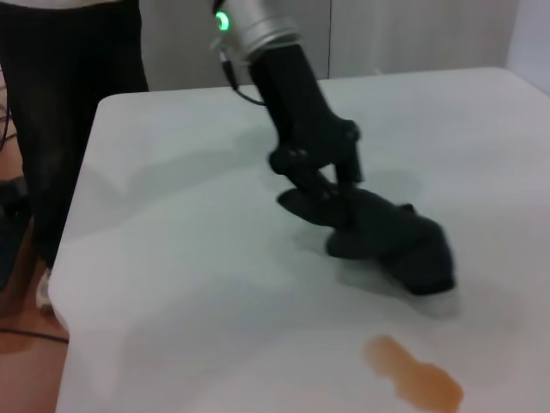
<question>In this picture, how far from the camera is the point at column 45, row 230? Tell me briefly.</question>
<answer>It's 141.3cm away.</answer>
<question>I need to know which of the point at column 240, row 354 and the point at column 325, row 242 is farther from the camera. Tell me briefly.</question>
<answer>The point at column 325, row 242, it's more distant.</answer>
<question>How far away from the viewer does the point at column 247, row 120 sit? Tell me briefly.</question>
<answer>Roughly 63.1cm.</answer>
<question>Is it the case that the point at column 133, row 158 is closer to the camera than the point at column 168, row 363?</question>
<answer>No</answer>
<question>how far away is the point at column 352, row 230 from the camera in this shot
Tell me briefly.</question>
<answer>Its depth is about 39.3cm.</answer>
